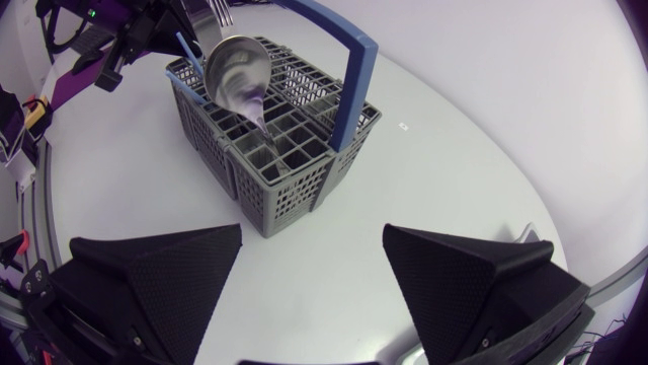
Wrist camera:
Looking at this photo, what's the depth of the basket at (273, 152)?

16.9cm

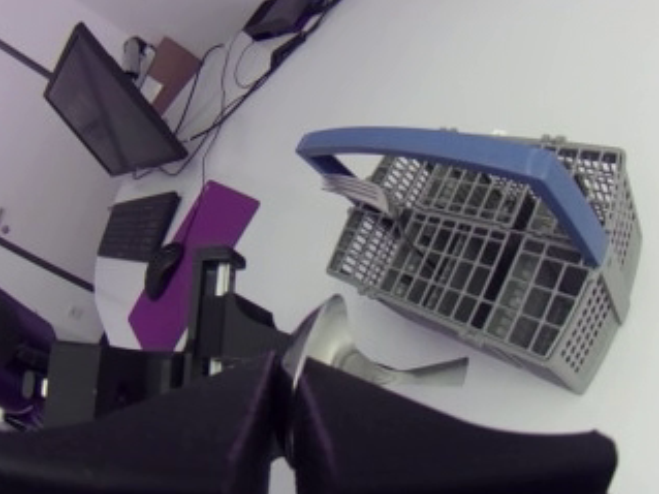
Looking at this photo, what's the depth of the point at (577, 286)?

25.2cm

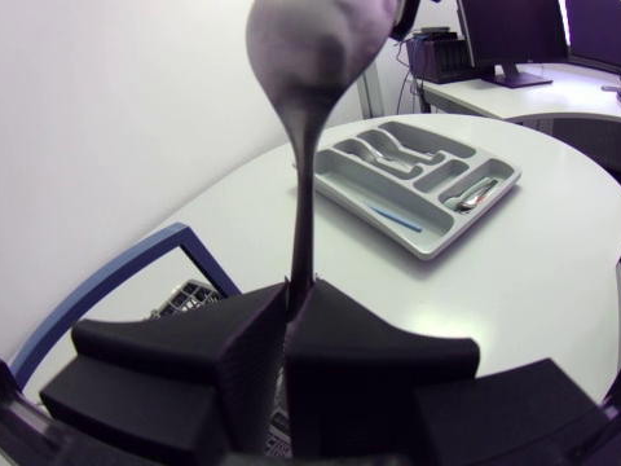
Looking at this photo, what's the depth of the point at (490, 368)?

23.2cm

